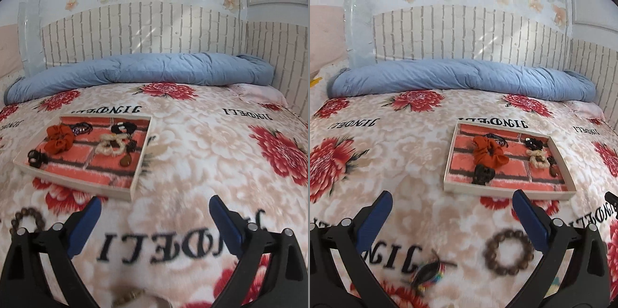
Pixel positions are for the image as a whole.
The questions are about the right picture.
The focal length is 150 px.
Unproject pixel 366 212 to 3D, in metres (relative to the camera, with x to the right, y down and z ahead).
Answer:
(-0.058, 0.036, 0.070)

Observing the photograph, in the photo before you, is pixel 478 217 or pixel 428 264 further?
pixel 478 217

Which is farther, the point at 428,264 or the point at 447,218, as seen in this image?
the point at 447,218

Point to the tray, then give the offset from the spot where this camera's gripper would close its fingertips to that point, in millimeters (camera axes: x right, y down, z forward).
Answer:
[509, 192], offset (102, 44, 146)

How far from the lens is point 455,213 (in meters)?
0.266

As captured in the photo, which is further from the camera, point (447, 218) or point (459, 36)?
point (459, 36)

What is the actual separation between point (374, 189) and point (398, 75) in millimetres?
686

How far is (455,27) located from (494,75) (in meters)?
0.575

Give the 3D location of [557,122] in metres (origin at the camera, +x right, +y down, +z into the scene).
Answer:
(0.465, -0.148, 0.602)

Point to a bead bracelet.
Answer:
[509, 251]

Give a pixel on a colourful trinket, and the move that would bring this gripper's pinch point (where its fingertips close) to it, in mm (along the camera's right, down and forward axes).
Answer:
(430,273), offset (-34, 147, 31)

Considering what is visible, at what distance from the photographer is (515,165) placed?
1.233 ft

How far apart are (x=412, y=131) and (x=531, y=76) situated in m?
0.841

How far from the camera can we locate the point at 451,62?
0.775 m

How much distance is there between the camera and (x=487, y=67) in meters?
0.785

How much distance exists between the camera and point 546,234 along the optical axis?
62 millimetres

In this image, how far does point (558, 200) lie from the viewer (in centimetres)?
29.9

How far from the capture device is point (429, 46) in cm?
90.8

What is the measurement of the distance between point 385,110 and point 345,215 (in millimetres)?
477

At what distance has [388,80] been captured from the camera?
66.9 centimetres
